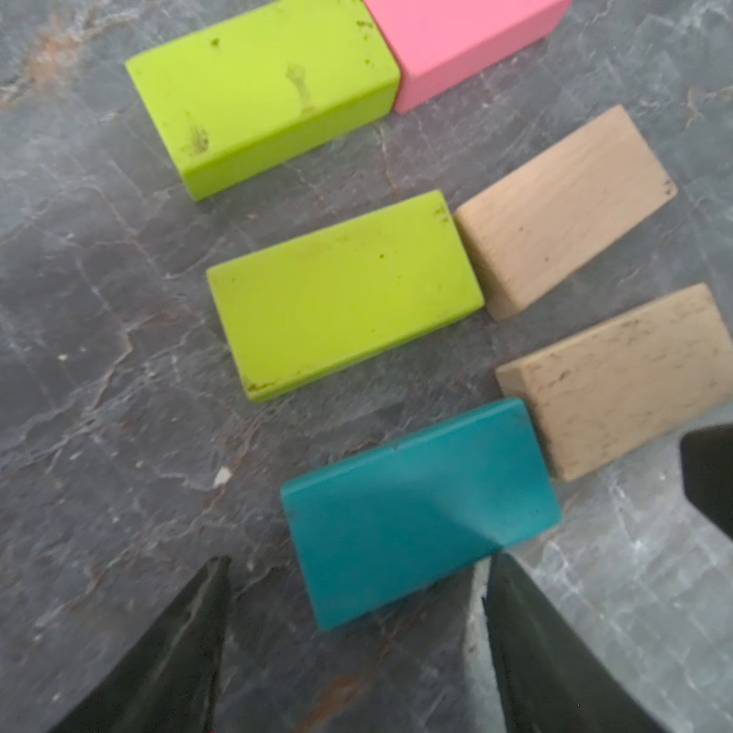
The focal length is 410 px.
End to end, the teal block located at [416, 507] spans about 6.1 cm.
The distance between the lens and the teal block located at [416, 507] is 9.3 cm.
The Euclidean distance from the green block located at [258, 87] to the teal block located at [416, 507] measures 10.0 cm.
